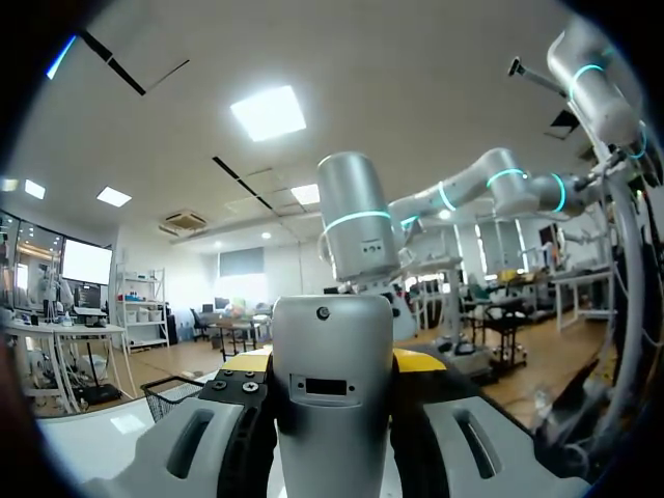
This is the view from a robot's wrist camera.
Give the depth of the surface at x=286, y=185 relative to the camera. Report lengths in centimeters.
~312.5 centimeters
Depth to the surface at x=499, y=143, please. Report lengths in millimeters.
~2091 millimeters
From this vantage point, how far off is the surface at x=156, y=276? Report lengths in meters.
~3.839 meters
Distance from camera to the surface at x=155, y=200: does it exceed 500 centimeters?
No
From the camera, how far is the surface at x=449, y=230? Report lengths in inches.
~200.3 inches
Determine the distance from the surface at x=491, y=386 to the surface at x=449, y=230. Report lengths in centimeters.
~447.3 centimeters
